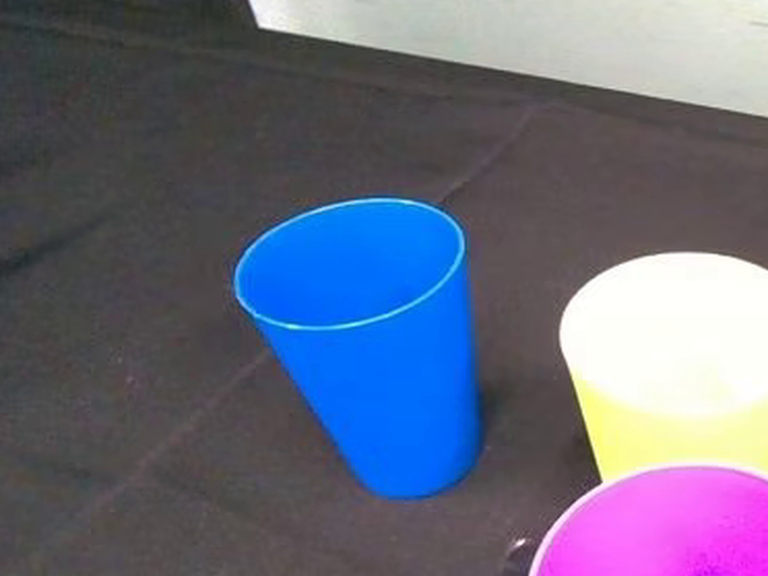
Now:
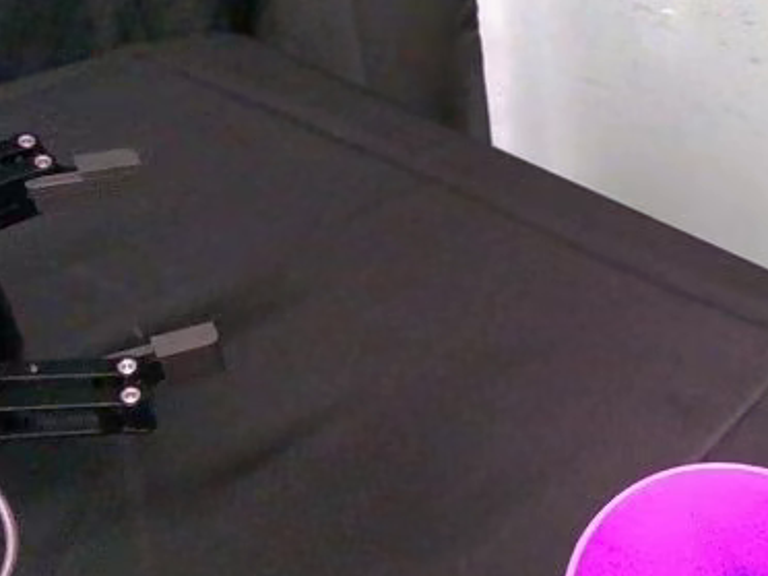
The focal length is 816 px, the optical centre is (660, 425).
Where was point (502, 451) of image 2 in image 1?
[266, 217]
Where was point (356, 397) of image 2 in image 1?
[125, 204]
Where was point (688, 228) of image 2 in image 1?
hidden
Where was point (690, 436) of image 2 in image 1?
[437, 182]
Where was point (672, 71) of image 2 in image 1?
out of view
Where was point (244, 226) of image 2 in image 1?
[1, 108]
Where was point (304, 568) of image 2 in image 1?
[83, 317]
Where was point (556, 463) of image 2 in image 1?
hidden
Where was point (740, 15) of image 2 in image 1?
out of view
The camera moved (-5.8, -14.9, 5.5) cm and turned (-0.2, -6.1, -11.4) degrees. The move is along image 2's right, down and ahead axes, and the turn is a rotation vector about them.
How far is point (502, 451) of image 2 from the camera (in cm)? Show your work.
Match in image 1: (266, 217)
Lens distortion: small
Corrected for the turn = (266, 217) rotated by (0.2, 6.1, 11.4) degrees = (414, 160)
Parallax in y = 160 - 451 = -291 px
Pixels from centre = 160 - 425 = -265 px
Depth = (focal length * move down - pixels from centre * move ahead) / parallax = (816 * (-14.9) - (-265) * 5.5) / (-291) = (-12158.4 - (-1457.5)) / (-291) = -10700.9 / (-291) = 36.8 cm
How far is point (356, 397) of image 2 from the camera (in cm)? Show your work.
Match in image 1: (125, 204)
Lens distortion: small
Corrected for the turn = (125, 204) rotated by (0.2, 6.1, 11.4) degrees = (291, 126)
Parallax in y = 126 - 397 = -271 px
Pixels from centre = 126 - 425 = -299 px
Depth = (focal length * move down - pixels from centre * move ahead) / parallax = (816 * (-14.9) - (-299) * 5.5) / (-271) = (-12158.4 - (-1644.5)) / (-271) = -10513.9 / (-271) = 38.8 cm
